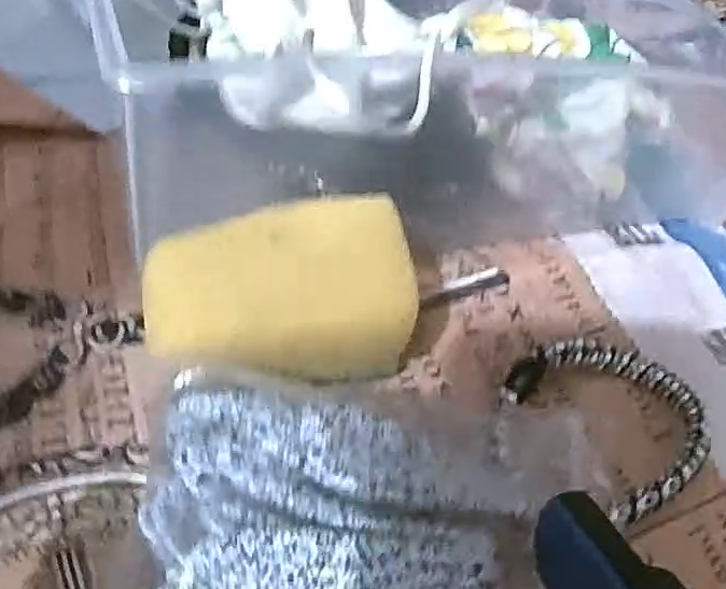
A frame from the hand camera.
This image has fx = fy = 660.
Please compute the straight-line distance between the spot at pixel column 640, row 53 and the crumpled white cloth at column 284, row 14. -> 20 cm
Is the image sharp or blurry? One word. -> Blurry
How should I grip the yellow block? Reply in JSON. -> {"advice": "Grip it gently across its sides, keeping clear of the bin wall and the bagged fabric."}
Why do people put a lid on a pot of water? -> A lid traps heat so the water boils faster.
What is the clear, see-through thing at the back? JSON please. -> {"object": "plastic bin"}
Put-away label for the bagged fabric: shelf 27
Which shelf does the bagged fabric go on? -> Shelf 27
